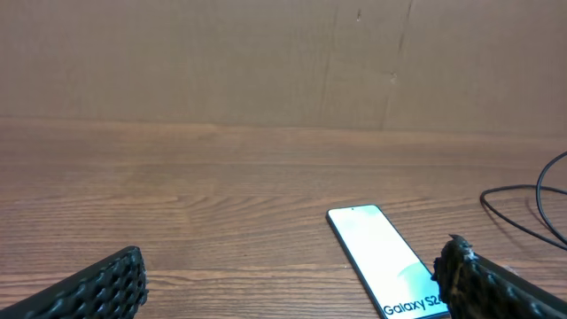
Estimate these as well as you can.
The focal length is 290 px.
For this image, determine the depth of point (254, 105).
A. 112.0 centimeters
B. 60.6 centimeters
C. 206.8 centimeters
B. 60.6 centimeters
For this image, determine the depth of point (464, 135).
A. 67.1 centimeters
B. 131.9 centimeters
A. 67.1 centimeters
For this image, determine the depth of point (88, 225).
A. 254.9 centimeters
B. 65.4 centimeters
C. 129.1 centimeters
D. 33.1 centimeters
D. 33.1 centimeters
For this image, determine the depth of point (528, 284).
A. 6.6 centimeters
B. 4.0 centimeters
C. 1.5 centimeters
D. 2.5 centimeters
A. 6.6 centimeters
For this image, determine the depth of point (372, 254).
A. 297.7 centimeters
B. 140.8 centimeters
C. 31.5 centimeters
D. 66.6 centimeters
C. 31.5 centimeters
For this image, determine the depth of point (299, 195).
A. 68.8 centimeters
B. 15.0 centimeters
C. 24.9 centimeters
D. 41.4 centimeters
D. 41.4 centimeters
